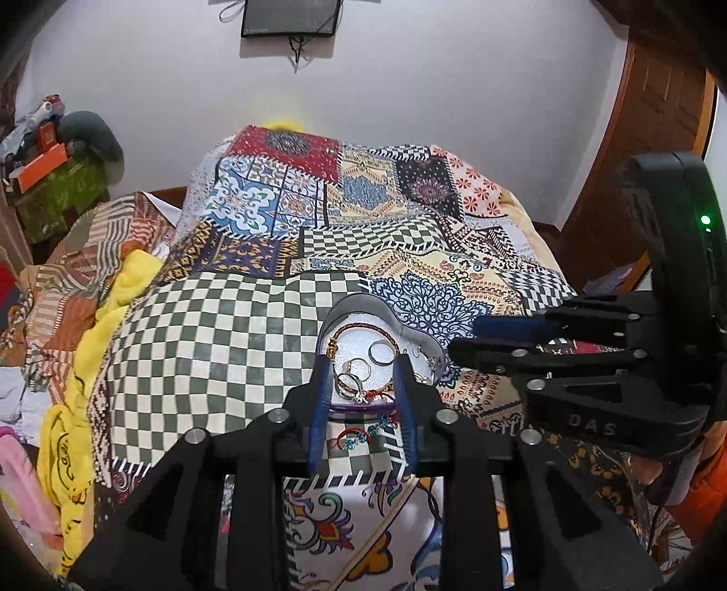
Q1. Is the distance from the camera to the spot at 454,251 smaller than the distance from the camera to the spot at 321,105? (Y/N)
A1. Y.

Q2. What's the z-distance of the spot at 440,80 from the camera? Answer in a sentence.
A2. That's 104.1 cm.

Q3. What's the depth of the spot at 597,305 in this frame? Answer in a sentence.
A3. It's 12.6 cm away.

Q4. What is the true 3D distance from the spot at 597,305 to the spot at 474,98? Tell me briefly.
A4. ~149.6 cm

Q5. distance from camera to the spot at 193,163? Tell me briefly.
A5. Depth: 110.5 cm.

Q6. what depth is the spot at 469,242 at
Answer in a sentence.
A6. It's roughly 42.7 cm from the lens.

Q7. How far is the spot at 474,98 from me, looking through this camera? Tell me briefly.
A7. About 112.1 cm.

